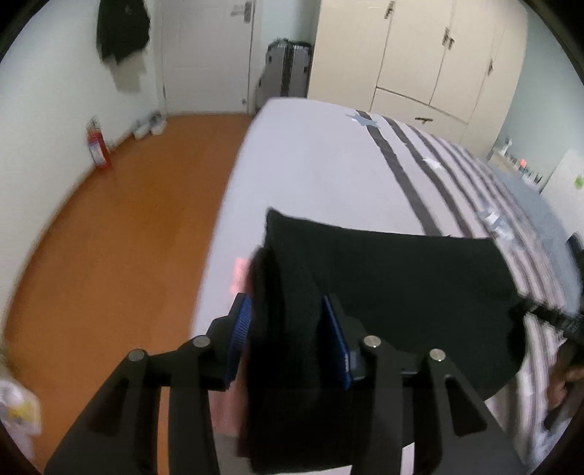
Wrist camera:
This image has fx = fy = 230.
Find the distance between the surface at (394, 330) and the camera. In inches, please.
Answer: Maybe 5 in.
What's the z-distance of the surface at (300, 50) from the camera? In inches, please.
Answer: Looks like 38 in.
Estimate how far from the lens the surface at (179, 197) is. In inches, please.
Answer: Depth: 38 in.
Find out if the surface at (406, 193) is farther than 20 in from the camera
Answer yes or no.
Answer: No.
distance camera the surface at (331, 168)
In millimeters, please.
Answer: The camera is 303 mm from the surface at (331, 168).
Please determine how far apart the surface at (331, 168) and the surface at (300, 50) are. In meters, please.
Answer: It comes to 1.19 m.
